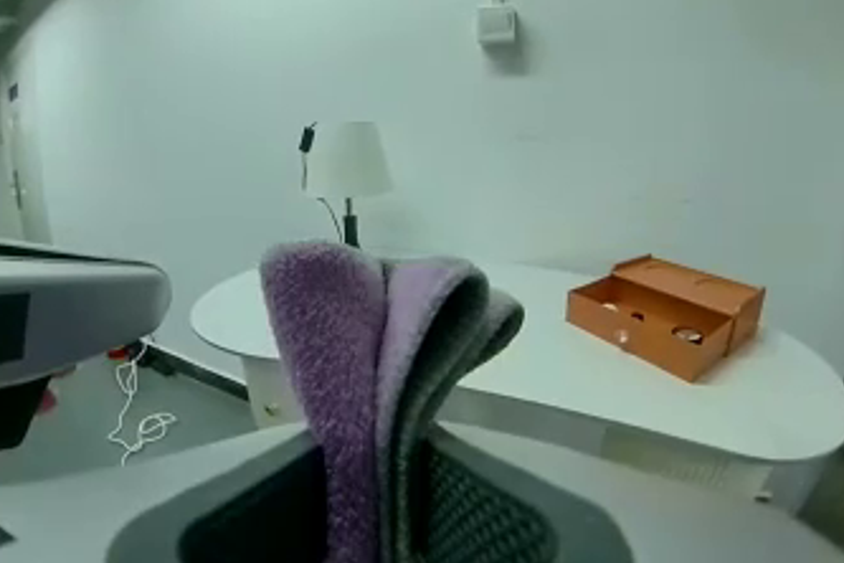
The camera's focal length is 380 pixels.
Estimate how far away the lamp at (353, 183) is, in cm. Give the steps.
True size: about 20.2 cm
Edge pixels: (305, 183), (391, 183)
Size in the image = 391 - 305 = 86 px
Depth = focal length * true size / size in the image = 380 * 20.2 / 86 = 89.3 cm
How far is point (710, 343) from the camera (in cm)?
39.8
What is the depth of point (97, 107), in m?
1.768
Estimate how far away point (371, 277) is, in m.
0.102
